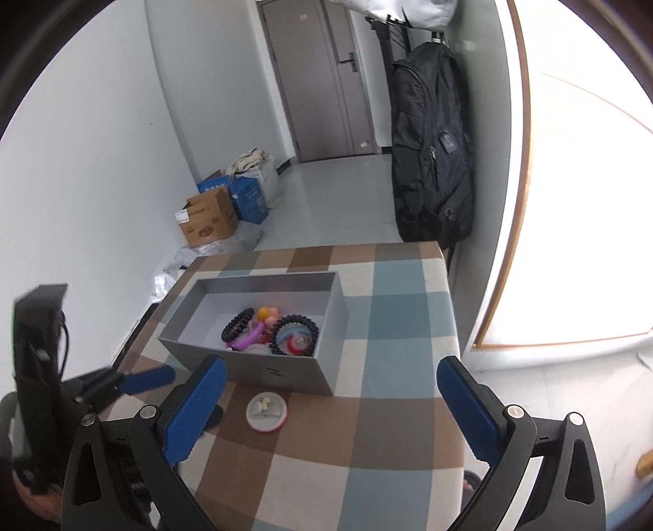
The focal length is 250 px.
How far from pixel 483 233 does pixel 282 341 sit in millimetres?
388

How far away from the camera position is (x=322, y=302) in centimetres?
26.4

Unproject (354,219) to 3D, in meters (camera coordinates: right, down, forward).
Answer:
(0.110, -0.345, 1.309)

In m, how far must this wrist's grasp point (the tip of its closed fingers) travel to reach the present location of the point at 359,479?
0.111

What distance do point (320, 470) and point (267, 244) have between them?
1.227m

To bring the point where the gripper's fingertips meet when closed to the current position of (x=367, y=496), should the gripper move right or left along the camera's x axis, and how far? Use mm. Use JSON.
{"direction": "right", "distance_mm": 23}

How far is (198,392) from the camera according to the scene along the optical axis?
0.253 ft

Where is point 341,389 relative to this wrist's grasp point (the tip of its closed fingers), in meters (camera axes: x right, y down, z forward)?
(0.006, 0.056, 0.080)

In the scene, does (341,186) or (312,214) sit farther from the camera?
(341,186)

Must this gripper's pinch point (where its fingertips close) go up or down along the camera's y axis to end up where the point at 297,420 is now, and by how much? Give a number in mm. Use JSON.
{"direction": "down", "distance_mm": 81}

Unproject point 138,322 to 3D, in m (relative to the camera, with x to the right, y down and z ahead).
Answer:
(-0.904, 0.177, 0.906)

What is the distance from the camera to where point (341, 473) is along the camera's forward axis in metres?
0.152

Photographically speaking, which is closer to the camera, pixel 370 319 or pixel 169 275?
pixel 370 319

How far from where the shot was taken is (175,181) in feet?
3.508

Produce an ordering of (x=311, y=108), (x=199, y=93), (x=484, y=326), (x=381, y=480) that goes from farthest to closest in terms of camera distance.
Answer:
(x=311, y=108) > (x=199, y=93) > (x=484, y=326) > (x=381, y=480)

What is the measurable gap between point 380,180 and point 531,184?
5.116 feet

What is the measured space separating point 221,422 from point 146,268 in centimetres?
110.6

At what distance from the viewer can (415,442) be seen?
0.522ft

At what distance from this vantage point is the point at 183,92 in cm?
96.4

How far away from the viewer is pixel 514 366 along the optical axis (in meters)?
0.531

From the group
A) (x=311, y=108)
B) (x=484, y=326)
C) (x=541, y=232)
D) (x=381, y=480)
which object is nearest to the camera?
(x=381, y=480)

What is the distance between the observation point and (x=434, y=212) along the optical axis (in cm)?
43.8

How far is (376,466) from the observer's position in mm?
152

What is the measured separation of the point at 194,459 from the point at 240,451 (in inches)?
2.09

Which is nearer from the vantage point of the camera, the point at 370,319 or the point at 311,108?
the point at 370,319

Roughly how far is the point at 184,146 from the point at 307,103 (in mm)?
1445

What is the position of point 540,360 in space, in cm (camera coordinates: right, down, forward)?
(57.3, 21.0, 49.6)
